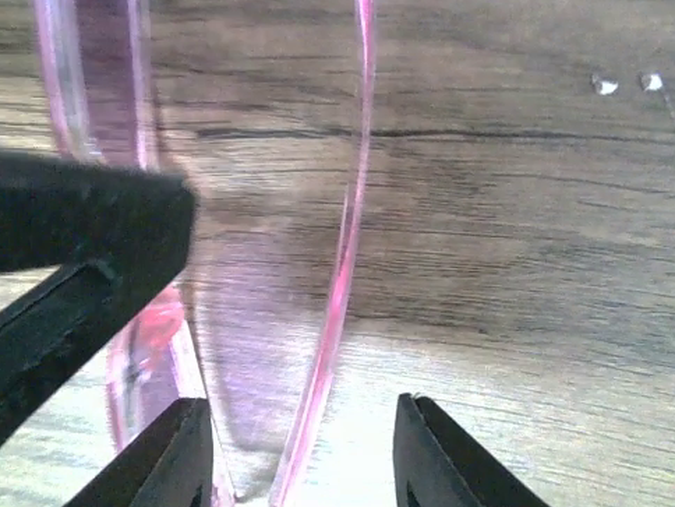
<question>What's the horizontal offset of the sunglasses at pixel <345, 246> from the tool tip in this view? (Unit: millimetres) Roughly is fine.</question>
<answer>9mm to the right.</answer>
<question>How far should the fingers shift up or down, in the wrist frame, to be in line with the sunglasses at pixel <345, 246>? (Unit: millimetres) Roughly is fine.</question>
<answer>18mm up.</answer>
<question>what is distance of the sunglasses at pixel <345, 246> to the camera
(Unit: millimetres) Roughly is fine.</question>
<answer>Approx. 118mm.</answer>
